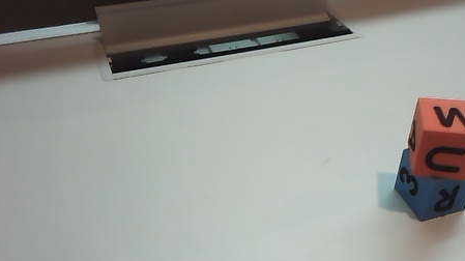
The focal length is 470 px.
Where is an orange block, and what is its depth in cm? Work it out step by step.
Pixel: (447, 134)
Endpoints: (443, 178), (449, 99)
Apparent span = √((449 − 443)² + (178 − 99)²) = 79 px
Physical span ≈ 7.0 cm
Depth = focal length × physical span ÷ apparent span = 470 × 7.0 ÷ 79 = 41.6 cm
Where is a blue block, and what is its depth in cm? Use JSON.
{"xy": [431, 197], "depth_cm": 42.6}
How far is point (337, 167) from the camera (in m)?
0.502
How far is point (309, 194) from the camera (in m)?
0.469
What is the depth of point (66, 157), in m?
0.502
